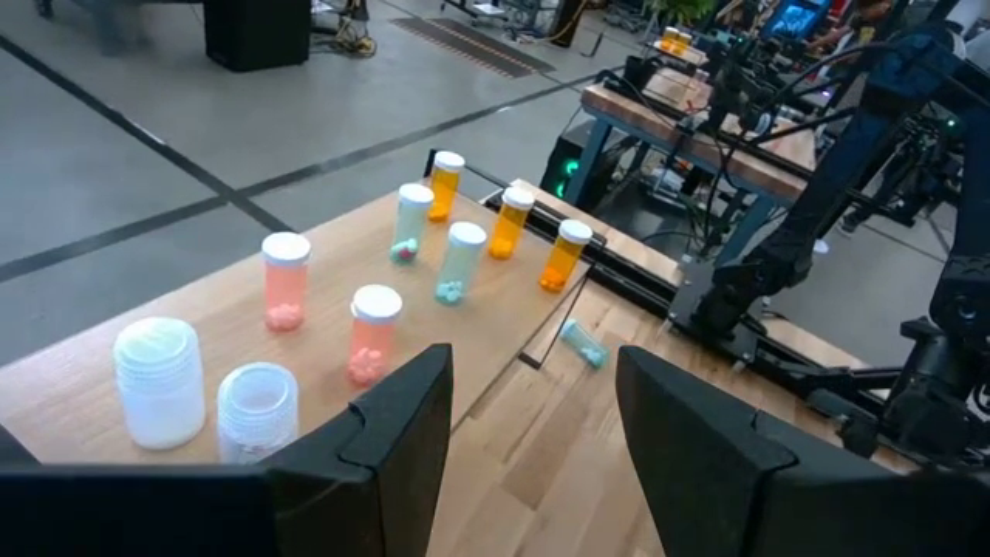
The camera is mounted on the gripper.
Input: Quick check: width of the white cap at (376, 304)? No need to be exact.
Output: 26mm
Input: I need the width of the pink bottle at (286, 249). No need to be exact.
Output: 22mm
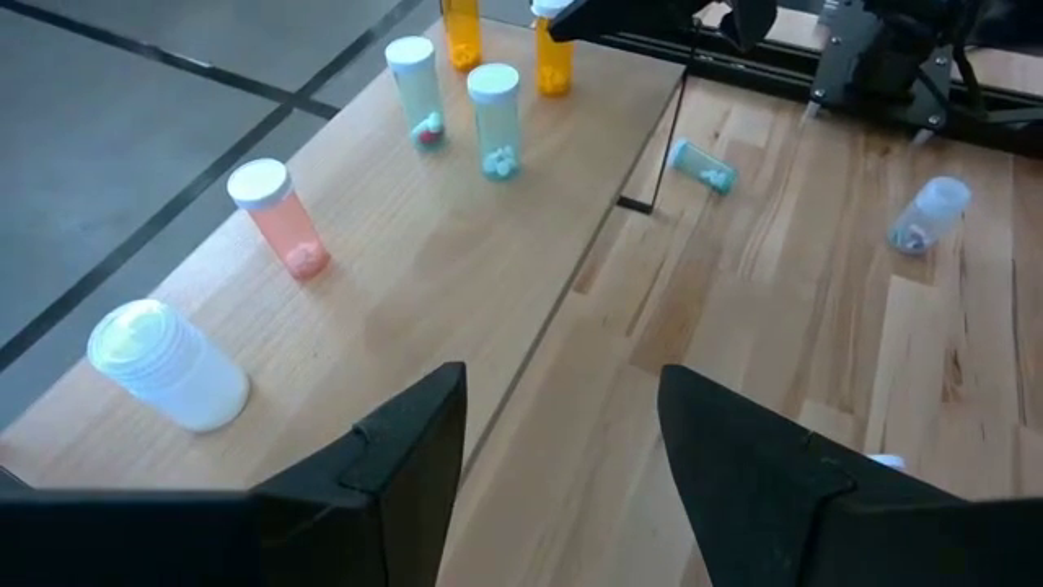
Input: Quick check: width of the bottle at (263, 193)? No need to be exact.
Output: 24mm
